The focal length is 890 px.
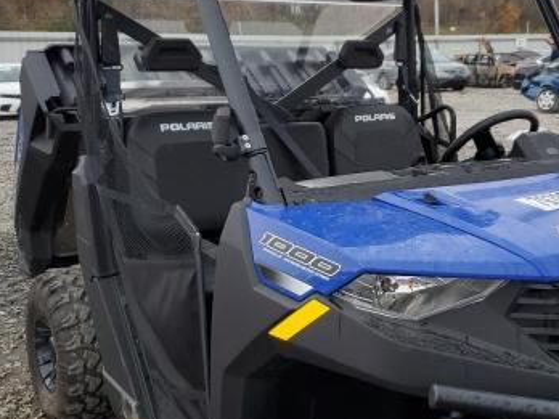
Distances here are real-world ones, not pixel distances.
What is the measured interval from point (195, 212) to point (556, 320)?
5.95 ft

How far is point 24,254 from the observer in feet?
16.7

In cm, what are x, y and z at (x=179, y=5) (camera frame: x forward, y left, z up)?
(348, 39, 79)

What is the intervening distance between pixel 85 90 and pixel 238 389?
1795 mm

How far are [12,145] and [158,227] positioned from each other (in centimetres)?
1299

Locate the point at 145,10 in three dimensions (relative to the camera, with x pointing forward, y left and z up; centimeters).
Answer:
(378, 56, 84)

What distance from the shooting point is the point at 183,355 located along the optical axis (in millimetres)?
3190

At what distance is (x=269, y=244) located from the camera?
238cm

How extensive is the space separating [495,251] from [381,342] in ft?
1.23

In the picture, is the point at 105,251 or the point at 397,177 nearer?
the point at 397,177

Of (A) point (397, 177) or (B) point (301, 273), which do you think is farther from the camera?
(A) point (397, 177)

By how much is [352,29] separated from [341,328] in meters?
2.01

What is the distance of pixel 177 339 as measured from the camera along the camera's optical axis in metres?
3.21

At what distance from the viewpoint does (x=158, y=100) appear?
373 cm

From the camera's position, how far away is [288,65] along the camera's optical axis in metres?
3.78

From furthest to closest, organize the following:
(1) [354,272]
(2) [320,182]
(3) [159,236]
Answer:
1. (3) [159,236]
2. (2) [320,182]
3. (1) [354,272]

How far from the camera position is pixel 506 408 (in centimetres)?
199

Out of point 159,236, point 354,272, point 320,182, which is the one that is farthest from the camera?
point 159,236

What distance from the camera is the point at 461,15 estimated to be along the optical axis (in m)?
5.17

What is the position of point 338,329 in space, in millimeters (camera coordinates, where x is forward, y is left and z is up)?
(2153, -143, -293)

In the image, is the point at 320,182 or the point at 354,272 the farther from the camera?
the point at 320,182

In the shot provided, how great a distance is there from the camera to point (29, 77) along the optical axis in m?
4.81

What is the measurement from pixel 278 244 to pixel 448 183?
2.24ft
